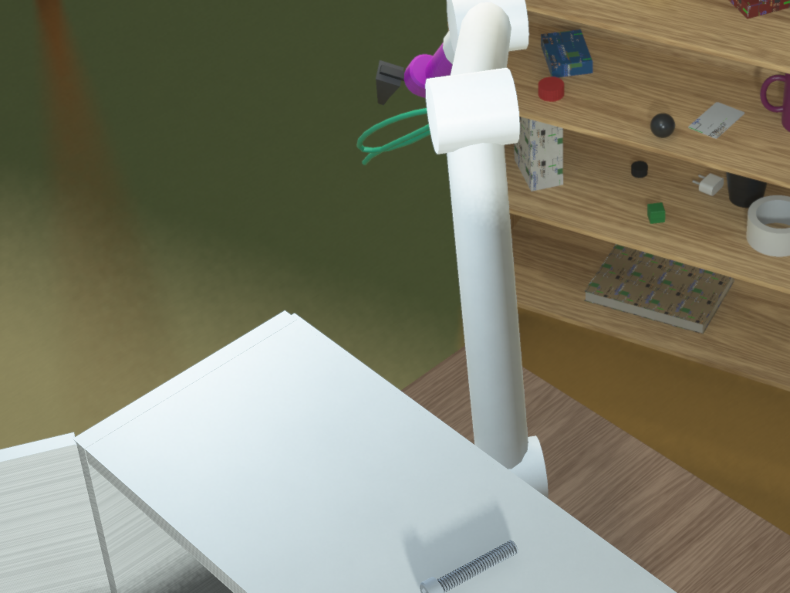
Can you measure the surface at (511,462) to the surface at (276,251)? approximately 1.8 metres
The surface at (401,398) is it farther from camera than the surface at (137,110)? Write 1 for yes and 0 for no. 0
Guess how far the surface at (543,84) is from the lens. approximately 3.2 metres
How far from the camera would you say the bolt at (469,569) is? approximately 1.2 metres
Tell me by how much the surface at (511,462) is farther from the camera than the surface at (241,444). approximately 0.6 metres
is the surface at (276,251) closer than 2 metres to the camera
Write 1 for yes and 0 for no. 0
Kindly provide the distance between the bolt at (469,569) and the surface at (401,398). approximately 0.2 metres
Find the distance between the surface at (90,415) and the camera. approximately 3.3 metres
